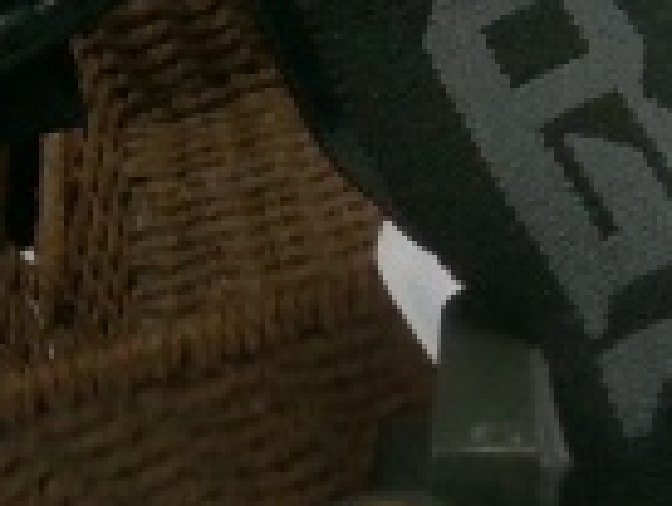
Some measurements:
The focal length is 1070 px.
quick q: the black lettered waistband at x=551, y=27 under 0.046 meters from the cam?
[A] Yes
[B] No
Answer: B
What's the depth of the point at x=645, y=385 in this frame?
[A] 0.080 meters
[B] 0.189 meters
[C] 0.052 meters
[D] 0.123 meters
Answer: A
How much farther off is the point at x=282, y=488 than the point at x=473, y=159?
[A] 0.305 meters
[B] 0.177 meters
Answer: B
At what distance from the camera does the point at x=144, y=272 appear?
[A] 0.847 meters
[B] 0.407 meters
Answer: B
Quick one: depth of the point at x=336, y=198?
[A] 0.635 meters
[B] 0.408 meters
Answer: B
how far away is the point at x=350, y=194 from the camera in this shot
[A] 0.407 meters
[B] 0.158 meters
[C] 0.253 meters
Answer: A
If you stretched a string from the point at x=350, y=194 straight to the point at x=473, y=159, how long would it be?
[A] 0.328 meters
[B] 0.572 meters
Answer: A
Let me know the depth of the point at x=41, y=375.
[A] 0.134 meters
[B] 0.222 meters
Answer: B
